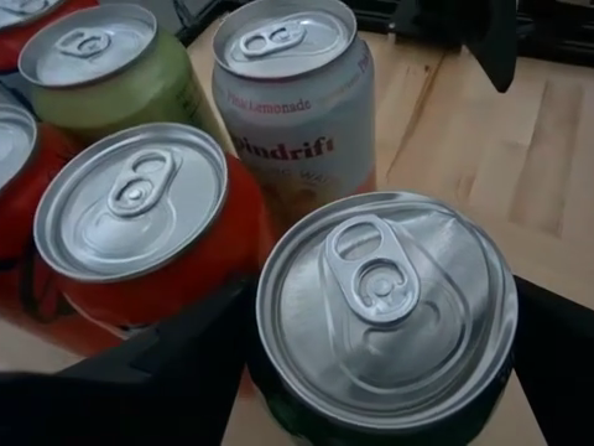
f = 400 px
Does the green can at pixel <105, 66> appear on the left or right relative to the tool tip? It's left for the green can at pixel <105, 66>.
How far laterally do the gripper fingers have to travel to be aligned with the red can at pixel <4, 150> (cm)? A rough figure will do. I'd say 12 cm left.
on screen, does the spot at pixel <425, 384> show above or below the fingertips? The spot at pixel <425, 384> appears below the fingertips in the frame.
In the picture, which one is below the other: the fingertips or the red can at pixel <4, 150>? The fingertips appear below the red can at pixel <4, 150> in the picture.
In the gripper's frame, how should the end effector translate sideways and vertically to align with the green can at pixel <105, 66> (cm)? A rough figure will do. It's 10 cm left and 6 cm up in the gripper's frame.
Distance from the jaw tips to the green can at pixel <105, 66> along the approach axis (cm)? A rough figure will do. That'd be 7 cm.
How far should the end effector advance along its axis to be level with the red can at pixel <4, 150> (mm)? Roughly 30 mm ahead of the tips.
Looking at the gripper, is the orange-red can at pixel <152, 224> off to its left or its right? Left!
